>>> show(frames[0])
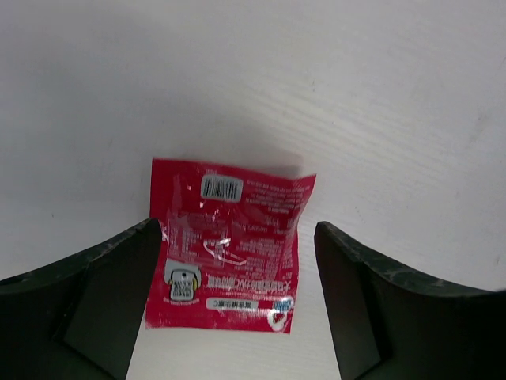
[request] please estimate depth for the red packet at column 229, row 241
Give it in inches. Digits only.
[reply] 6.7
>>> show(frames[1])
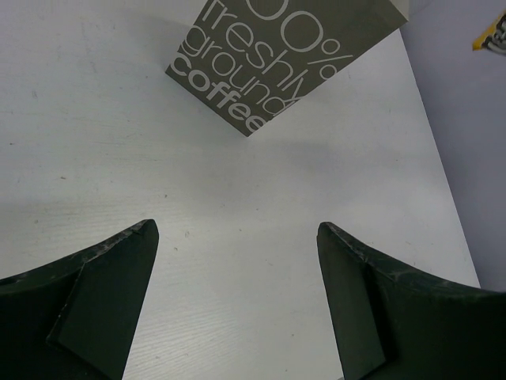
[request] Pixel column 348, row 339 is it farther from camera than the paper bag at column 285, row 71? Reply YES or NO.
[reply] NO
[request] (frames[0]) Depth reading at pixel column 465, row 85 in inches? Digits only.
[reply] 6.5
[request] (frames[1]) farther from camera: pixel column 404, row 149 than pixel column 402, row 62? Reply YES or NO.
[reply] NO
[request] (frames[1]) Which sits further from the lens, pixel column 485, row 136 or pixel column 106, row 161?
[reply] pixel column 485, row 136
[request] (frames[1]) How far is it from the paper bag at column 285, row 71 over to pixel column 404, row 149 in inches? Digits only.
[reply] 17.1
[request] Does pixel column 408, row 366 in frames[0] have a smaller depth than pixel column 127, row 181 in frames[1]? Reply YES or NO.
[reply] YES
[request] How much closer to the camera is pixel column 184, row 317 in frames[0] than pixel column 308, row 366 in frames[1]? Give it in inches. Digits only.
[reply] 7.0
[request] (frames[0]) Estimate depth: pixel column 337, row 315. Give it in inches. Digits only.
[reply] 4.3
